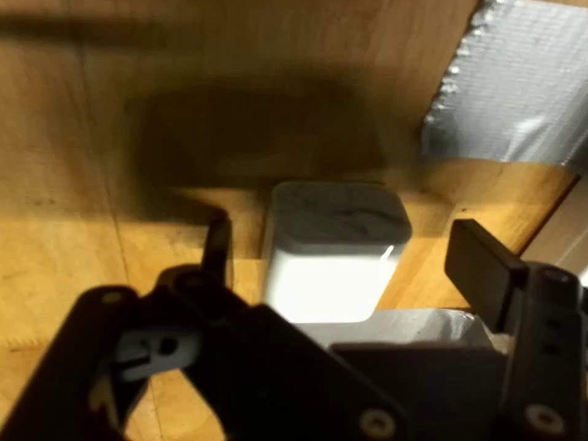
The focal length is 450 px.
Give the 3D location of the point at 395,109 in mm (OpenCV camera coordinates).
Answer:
(29, -32, 133)

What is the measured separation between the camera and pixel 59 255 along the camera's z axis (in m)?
0.16

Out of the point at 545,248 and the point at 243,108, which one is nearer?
the point at 243,108

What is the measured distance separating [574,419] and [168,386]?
22.4 cm

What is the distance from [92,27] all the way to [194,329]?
7.6 centimetres

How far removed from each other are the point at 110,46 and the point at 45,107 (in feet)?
0.09

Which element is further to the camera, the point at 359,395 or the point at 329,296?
the point at 329,296

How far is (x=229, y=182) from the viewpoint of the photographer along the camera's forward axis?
0.478 ft

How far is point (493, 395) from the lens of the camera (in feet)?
0.27

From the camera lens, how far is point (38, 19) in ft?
0.34

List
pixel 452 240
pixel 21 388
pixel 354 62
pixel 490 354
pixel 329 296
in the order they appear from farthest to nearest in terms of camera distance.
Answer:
1. pixel 21 388
2. pixel 452 240
3. pixel 329 296
4. pixel 354 62
5. pixel 490 354

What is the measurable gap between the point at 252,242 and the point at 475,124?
8.5cm

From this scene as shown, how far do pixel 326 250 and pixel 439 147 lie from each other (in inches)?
1.95

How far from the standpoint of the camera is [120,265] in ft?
0.56

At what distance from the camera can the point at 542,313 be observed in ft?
0.32

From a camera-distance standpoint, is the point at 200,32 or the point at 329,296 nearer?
the point at 200,32

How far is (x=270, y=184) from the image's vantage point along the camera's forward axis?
0.486ft

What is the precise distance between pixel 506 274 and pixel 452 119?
49mm

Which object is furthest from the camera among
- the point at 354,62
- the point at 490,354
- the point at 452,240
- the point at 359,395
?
the point at 452,240

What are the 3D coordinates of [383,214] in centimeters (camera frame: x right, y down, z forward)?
(2.8, -0.2, 14.3)

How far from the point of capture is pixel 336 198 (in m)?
0.14

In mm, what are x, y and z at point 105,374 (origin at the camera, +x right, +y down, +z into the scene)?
(-35, 29, 82)

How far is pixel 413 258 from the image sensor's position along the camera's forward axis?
18.6 centimetres
